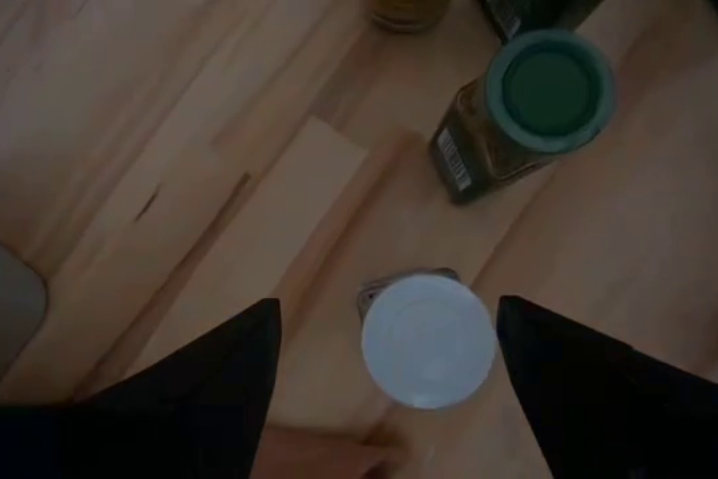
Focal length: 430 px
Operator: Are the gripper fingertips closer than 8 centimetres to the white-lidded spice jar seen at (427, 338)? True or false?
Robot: True.
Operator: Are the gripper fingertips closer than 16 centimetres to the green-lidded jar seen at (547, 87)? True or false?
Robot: True.
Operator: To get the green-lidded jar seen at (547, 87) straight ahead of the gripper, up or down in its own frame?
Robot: Up.
